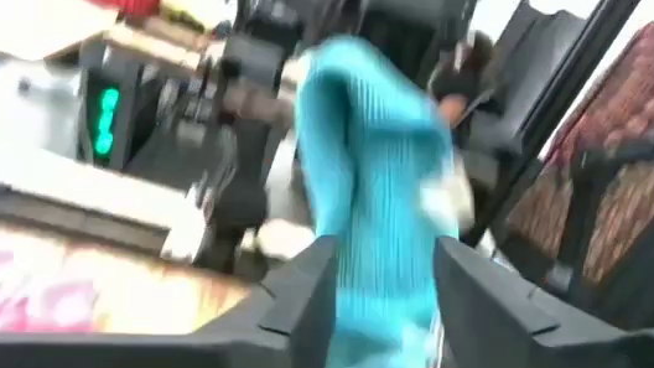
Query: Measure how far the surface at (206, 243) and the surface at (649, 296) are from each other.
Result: 89.6 inches
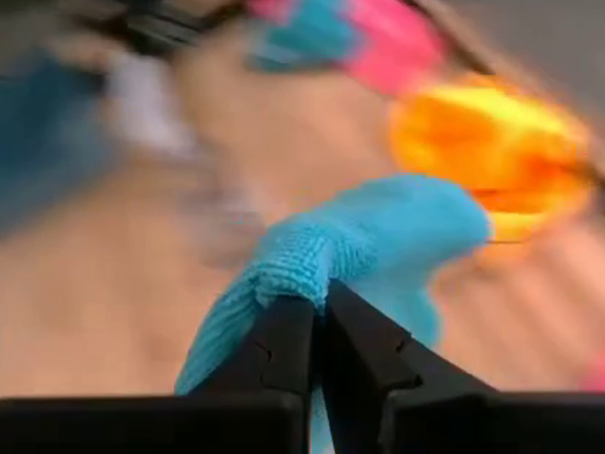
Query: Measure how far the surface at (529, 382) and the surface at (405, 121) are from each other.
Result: 10.4 inches
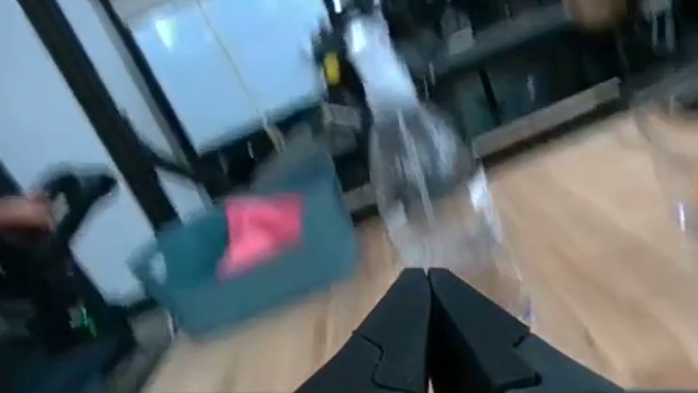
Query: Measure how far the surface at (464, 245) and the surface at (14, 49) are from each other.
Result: 119.3 inches
